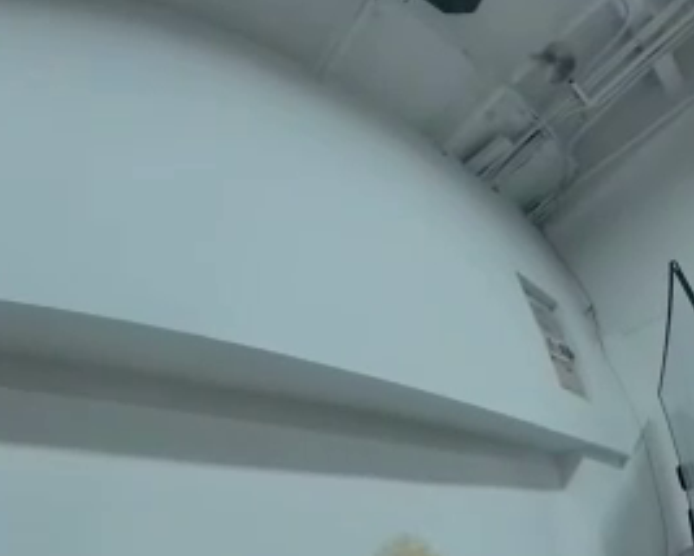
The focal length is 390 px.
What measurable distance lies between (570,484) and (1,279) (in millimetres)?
1795

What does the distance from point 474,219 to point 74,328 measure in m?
1.541

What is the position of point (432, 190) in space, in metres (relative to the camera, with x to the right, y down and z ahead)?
(0.316, -0.324, 1.580)

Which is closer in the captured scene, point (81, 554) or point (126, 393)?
point (81, 554)

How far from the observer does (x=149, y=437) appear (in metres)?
0.531

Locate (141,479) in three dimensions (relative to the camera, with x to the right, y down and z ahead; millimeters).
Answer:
(-305, 293, 480)

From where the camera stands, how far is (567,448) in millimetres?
1321

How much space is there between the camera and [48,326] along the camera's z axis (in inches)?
18.26

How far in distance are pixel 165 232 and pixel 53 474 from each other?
0.445m

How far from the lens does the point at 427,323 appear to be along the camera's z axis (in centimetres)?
97.5

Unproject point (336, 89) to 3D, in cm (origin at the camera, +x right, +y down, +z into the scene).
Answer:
(-1.4, -77.8, 171.5)

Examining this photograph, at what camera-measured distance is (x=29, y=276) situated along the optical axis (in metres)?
0.446

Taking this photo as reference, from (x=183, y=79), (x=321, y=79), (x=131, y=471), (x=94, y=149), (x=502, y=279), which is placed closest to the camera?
(x=131, y=471)

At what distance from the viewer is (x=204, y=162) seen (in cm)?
85.2

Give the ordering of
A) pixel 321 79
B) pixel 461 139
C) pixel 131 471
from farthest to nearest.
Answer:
pixel 461 139, pixel 321 79, pixel 131 471

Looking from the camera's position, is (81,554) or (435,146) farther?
(435,146)

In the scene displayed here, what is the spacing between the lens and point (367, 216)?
1114 millimetres

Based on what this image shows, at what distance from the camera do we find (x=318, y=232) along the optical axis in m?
0.923

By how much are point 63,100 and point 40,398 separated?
2.181 feet

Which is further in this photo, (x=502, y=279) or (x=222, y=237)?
(x=502, y=279)

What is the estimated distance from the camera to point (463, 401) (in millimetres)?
898

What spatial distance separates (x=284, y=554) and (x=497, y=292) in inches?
44.19

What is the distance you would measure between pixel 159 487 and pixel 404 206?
1.074m
